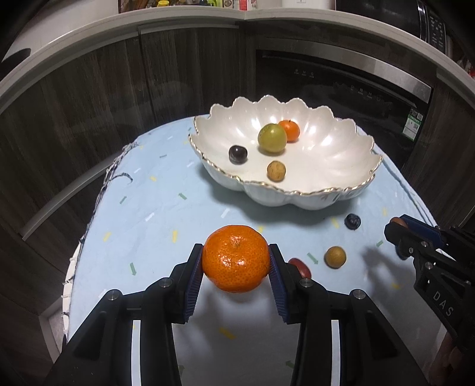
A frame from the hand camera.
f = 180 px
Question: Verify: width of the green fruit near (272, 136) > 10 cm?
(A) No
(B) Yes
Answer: (A)

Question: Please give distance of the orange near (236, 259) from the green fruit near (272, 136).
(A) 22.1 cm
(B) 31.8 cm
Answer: (A)

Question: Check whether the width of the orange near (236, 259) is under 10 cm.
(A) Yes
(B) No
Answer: (A)

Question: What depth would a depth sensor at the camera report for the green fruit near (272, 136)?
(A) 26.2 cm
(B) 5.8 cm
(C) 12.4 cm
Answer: (A)

